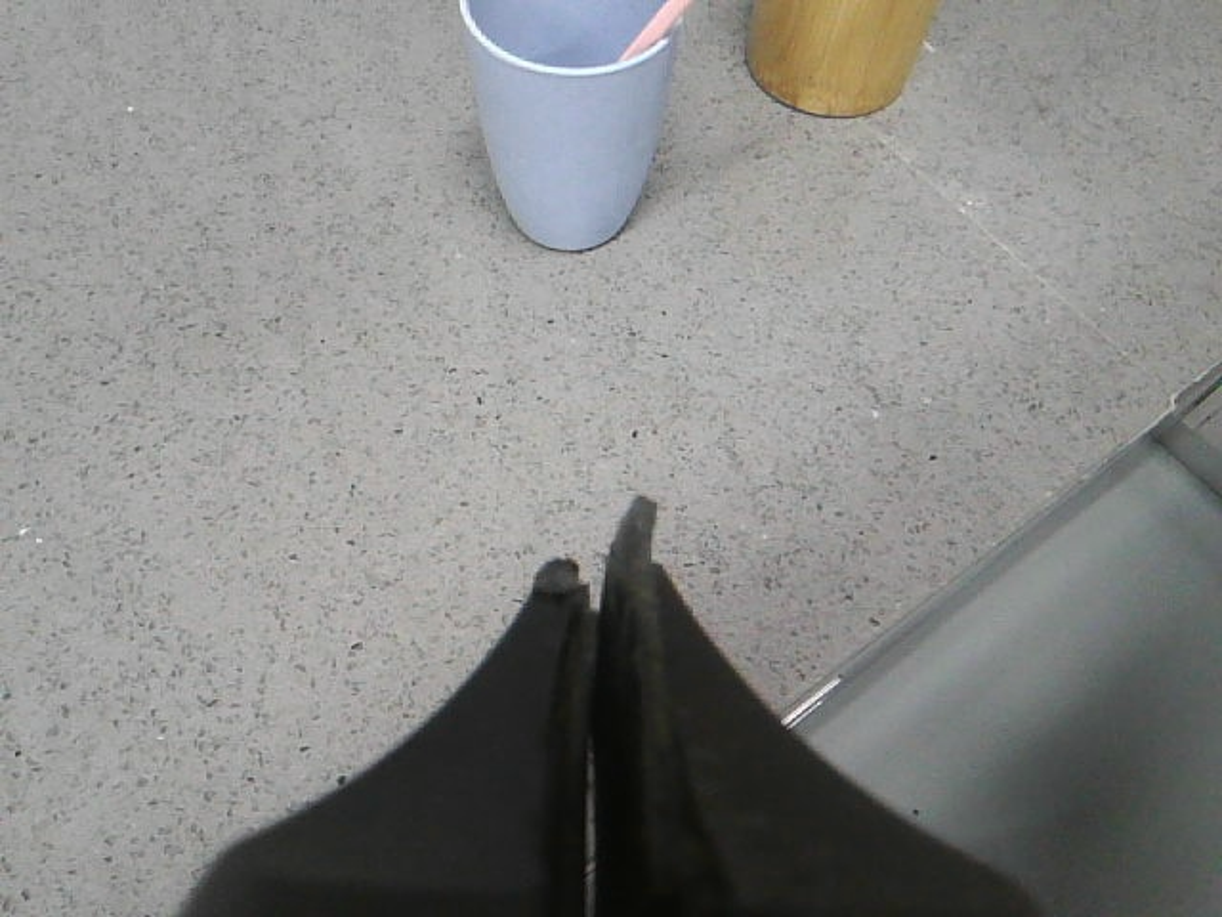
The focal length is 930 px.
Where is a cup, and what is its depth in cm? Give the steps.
Pixel: (569, 115)
Edges: (482, 125), (661, 125)
Size in the image = 661 − 482 = 179 px
Real size ≈ 6.7 cm
Depth = focal length × real size / size in the image = 930 × 6.7 / 179 = 34.8 cm
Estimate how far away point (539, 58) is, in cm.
38.3
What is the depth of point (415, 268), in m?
0.398
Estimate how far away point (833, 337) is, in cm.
39.0
